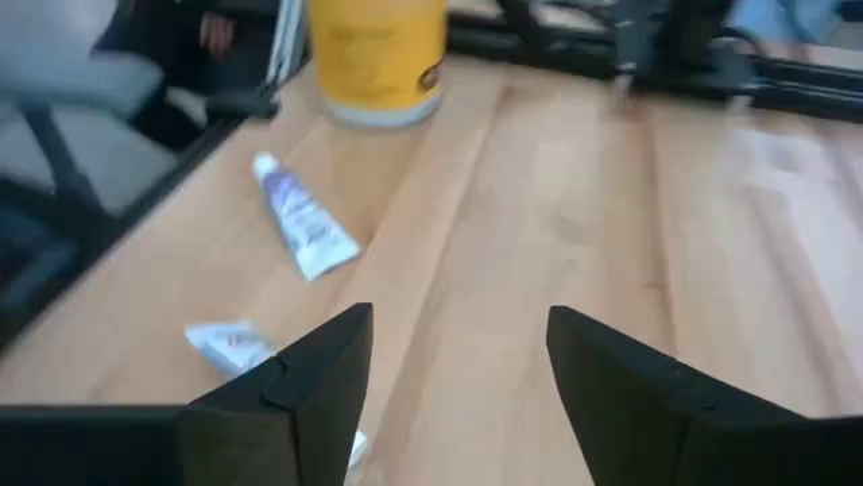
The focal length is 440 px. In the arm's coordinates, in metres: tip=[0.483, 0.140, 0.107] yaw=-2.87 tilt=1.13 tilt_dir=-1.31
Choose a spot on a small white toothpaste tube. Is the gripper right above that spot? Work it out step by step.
Small white toothpaste tube: pixel (321, 243)
Spot straight below the gripper: (444, 469)
Gap right in the picture ≈ -0.074 m
Gap up in the picture ≈ 0.125 m
Picture right, in the arm's axes = (cos(yaw), sin(yaw)) = (cos(-2.87), sin(-2.87)) = (-0.963, -0.268)
Picture up, in the arm's axes = (-sin(yaw), cos(yaw)) = (0.268, -0.963)
Move = gap right · picture right + gap up · picture up = -0.074 · (-0.963, -0.268) + 0.125 · (0.268, -0.963) = (0.105, -0.101) m
Goal = tip + move = (0.483, 0.140) + (0.105, -0.101) = (0.588, 0.039) m
Length of the move = √(0.105² + (-0.101)²) = 0.146 m
Lined up (within 0.02 m)? 0.146 ≥ 0.02, so no
